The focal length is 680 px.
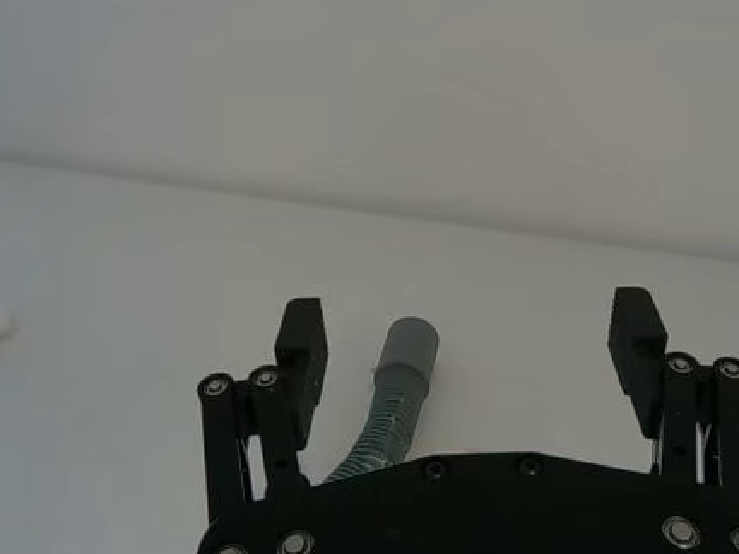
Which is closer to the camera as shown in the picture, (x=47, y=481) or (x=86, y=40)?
(x=47, y=481)

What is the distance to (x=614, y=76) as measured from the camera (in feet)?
1.240

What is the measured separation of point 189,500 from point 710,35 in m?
0.353

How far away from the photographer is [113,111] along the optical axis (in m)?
0.532

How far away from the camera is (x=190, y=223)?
48.9 cm

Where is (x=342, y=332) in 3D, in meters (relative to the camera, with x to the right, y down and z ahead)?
(-0.014, 0.032, 0.395)

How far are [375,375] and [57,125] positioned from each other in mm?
381

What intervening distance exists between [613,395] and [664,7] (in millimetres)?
213

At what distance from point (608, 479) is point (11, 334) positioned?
0.372m

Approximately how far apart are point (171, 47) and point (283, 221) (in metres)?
0.145

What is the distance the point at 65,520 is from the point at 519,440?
0.197m

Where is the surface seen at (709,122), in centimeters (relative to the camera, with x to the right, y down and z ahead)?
(20.2, -9.2, 37.5)

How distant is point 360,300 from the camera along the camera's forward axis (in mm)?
414

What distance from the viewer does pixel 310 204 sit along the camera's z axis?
509 mm

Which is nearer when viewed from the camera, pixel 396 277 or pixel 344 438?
pixel 344 438

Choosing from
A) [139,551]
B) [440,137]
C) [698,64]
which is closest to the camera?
[139,551]

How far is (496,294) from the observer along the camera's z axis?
412 millimetres

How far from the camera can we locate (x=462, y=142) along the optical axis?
442mm

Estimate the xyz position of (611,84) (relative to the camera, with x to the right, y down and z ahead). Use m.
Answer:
(0.145, -0.115, 0.382)

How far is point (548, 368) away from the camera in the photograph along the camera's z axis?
0.352 meters

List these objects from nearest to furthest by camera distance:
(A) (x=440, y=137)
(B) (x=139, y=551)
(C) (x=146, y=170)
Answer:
(B) (x=139, y=551)
(A) (x=440, y=137)
(C) (x=146, y=170)

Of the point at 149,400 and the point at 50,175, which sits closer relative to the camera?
the point at 149,400

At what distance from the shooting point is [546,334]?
376 mm
